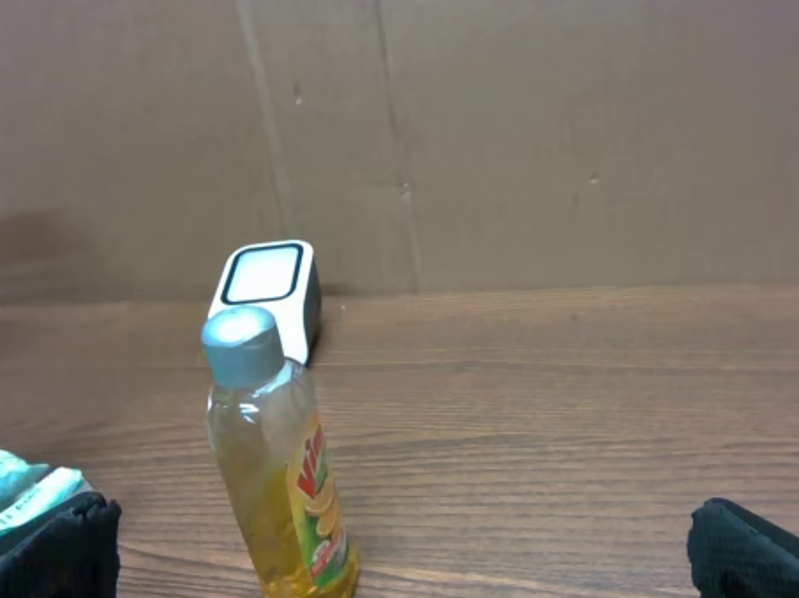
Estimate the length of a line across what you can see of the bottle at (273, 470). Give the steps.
Physical span ~ 4.6 cm
Opposite edges: (224, 483), (327, 456)
Span in pixels = sqrt((327 - 224)**2 + (483 - 456)**2) = 106 px
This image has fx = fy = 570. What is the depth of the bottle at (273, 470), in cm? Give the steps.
Distance = focal length * physical span / span in pixels = 570 * 4.6 / 106 = 24.7 cm
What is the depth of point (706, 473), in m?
0.346
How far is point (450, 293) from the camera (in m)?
0.645
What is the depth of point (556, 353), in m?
0.495
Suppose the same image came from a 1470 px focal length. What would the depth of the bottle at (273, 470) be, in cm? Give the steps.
Distance = focal length * physical span / span in pixels = 1470 * 4.6 / 106 = 63.8 cm
